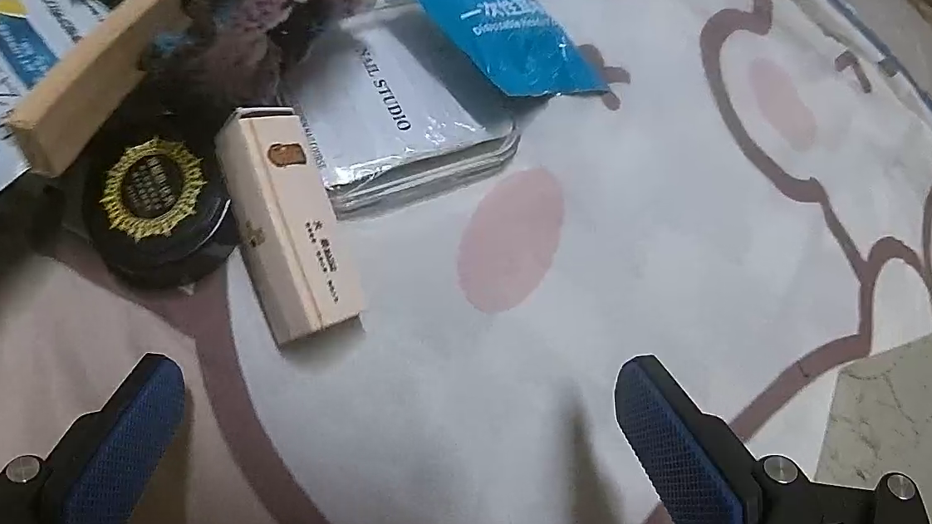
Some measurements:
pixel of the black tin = (157, 198)
